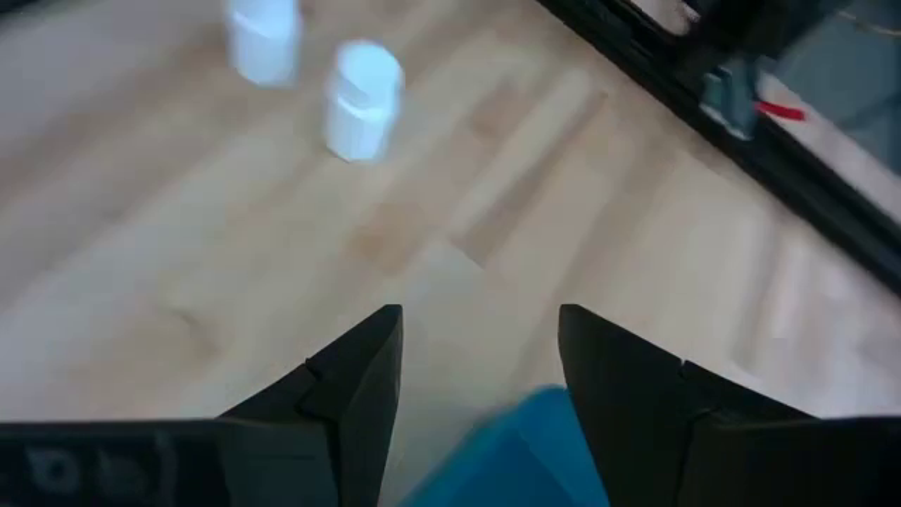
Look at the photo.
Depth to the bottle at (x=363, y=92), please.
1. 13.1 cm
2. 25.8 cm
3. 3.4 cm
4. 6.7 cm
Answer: 2
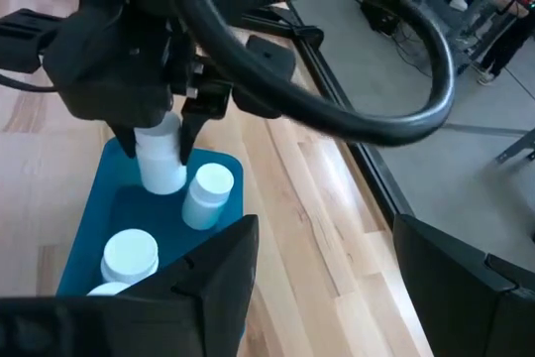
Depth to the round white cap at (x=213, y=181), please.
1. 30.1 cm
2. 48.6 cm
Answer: 1
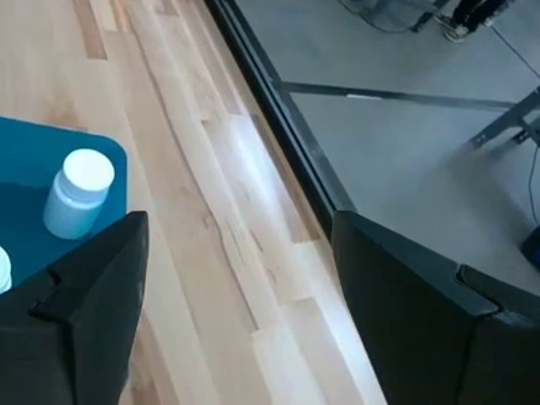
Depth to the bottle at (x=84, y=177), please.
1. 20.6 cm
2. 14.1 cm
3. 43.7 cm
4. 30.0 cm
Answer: 4
